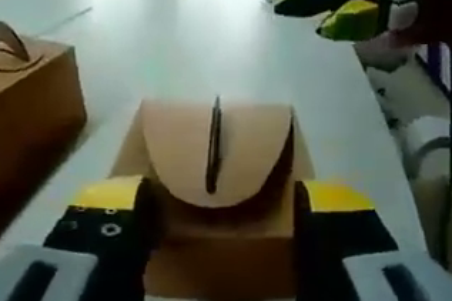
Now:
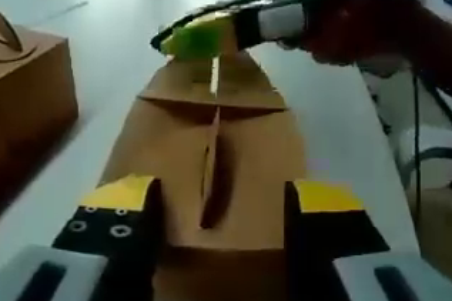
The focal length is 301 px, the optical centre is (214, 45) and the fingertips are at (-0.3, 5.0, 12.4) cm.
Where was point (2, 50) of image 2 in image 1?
[9, 60]
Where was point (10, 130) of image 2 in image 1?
[20, 138]
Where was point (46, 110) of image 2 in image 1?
[54, 117]
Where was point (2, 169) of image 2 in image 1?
[12, 175]
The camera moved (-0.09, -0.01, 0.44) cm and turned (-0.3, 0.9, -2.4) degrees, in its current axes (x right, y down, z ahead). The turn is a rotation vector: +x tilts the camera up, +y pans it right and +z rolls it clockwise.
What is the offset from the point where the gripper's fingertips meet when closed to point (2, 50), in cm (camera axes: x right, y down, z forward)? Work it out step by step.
Match in image 1: (9, 60)
Lens distortion: too large to triangulate
Estimated depth ~ 20.6 cm
Right of the camera ~ -17.8 cm
Down from the camera ~ 0.4 cm
From the fingertips = (right, down, depth) - fingertips = (-17.8, 0.4, 20.6) - (-0.3, 5.0, 12.4) = (-17.5, -4.6, 8.2) cm
Between the fingers? no
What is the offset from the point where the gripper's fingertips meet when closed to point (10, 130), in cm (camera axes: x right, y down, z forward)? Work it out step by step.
Match in image 1: (20, 138)
Lens distortion: too large to triangulate
Estimated depth ~ 18.9 cm
Right of the camera ~ -16.0 cm
Down from the camera ~ 6.6 cm
From the fingertips = (right, down, depth) - fingertips = (-16.0, 6.6, 18.9) - (-0.3, 5.0, 12.4) = (-15.7, 1.6, 6.5) cm
Between the fingers? no
